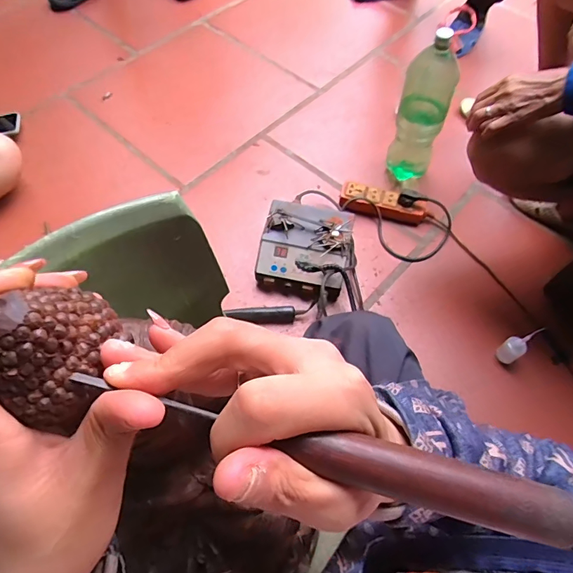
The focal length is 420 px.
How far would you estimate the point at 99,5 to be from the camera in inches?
50.36

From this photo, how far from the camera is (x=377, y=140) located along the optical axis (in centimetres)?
98.8

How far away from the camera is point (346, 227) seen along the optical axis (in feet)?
2.687

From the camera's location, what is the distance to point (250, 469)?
132 mm

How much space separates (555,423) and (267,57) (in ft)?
3.691

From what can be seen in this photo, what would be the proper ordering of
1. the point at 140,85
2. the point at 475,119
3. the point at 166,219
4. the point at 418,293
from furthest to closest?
1. the point at 140,85
2. the point at 418,293
3. the point at 475,119
4. the point at 166,219

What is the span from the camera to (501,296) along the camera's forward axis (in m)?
0.831

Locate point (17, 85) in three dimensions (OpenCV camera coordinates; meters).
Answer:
(-0.721, -0.540, 1.121)

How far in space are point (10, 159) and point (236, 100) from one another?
544mm

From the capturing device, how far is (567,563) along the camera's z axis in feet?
0.681

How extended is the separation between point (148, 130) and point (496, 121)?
31.99 inches

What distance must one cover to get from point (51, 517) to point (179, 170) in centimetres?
93.0

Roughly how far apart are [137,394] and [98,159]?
1.014m

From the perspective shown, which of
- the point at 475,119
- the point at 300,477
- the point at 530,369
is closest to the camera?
the point at 300,477

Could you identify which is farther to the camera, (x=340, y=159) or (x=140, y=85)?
(x=140, y=85)

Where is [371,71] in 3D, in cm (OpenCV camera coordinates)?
(23.1, -58.5, 114.0)

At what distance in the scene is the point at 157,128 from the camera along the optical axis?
105.4 cm

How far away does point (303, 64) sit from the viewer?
3.872 feet

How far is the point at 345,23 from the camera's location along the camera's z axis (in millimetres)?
1248

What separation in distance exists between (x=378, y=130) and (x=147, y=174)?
22.01 inches

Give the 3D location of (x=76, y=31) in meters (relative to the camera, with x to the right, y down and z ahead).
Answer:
(-0.613, -0.746, 1.221)

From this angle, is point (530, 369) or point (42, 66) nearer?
point (530, 369)

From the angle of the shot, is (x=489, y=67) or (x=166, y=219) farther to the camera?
(x=489, y=67)
